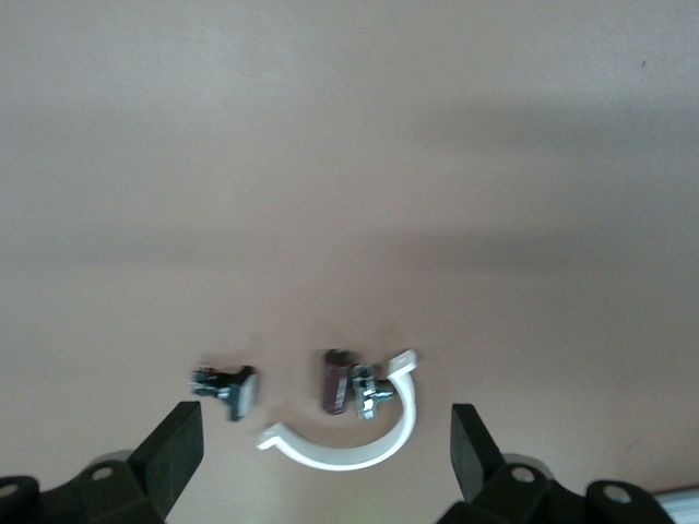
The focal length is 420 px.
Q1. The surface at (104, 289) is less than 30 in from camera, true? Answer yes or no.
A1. Yes

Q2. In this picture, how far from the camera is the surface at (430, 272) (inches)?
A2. 15.3 in from the camera.

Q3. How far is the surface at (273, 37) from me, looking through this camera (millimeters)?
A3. It's about 319 mm away.

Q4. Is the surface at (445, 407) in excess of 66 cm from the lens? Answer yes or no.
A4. No

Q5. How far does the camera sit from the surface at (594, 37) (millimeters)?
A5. The surface at (594, 37) sits about 308 mm away.

